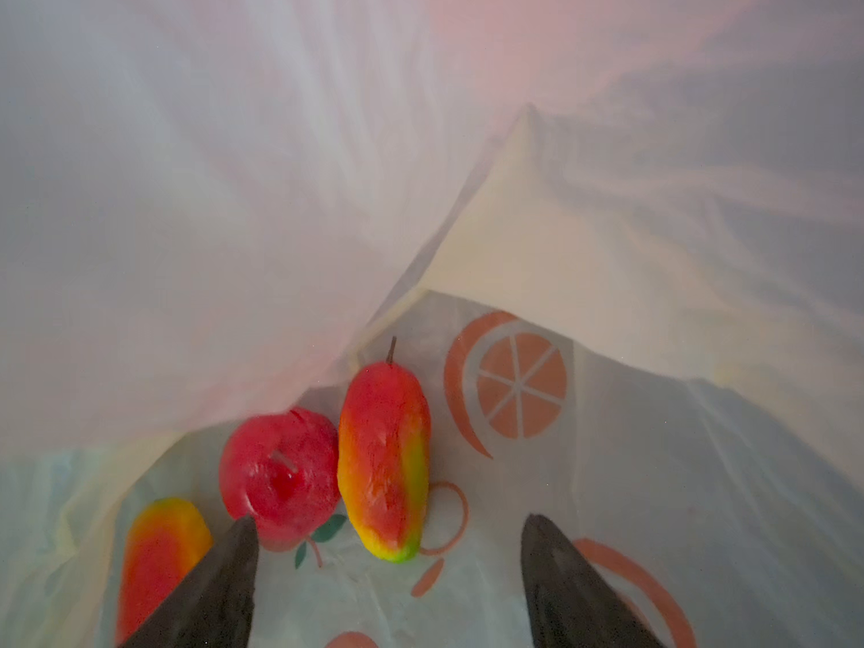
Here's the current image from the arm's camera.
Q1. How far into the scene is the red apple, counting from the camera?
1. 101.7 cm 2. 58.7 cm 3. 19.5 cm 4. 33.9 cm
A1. 3

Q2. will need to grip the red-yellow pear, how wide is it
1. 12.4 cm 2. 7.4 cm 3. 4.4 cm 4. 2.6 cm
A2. 3

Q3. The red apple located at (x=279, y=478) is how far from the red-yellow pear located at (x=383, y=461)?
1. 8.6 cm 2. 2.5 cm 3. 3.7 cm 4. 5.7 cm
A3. 4

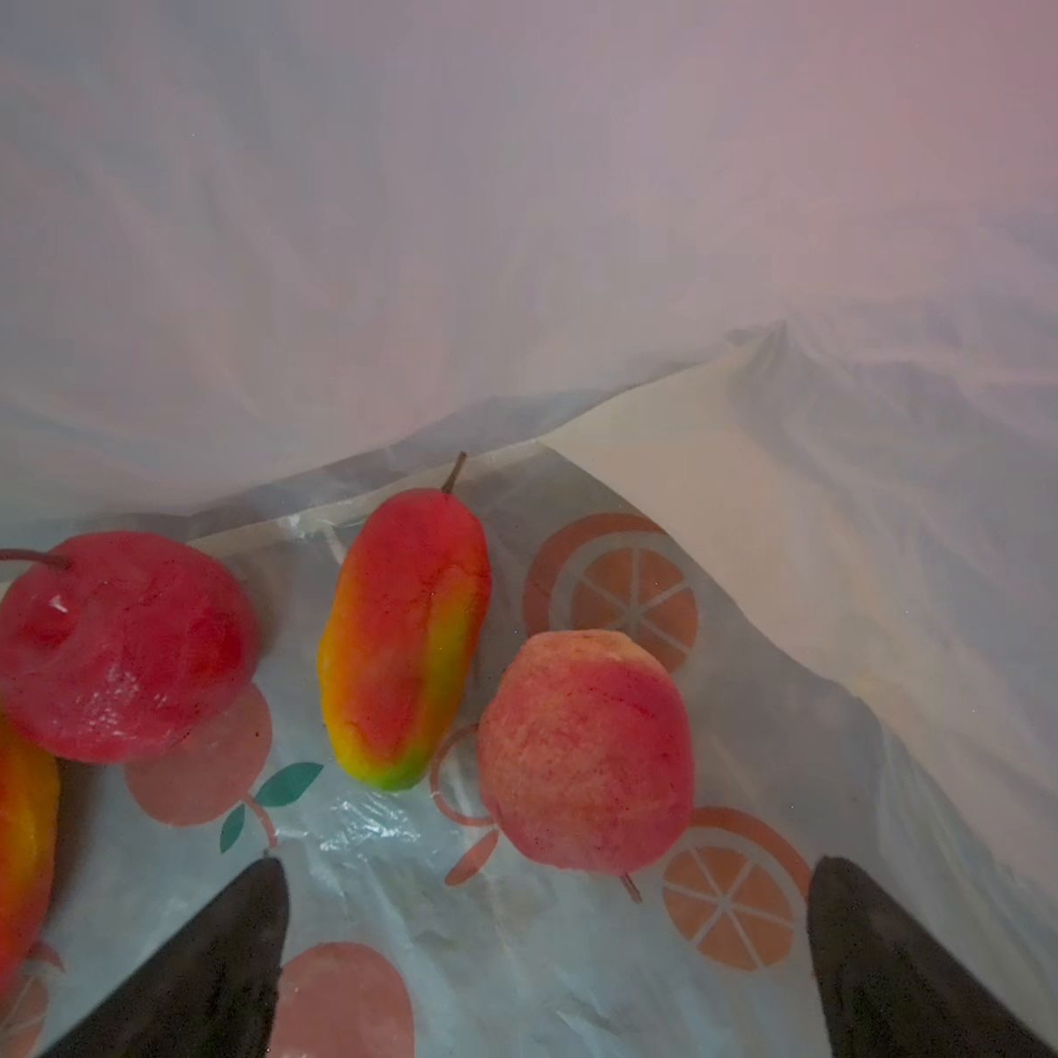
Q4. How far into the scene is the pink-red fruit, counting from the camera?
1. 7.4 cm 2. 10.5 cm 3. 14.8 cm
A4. 3

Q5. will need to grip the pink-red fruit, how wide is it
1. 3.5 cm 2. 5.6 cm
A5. 2

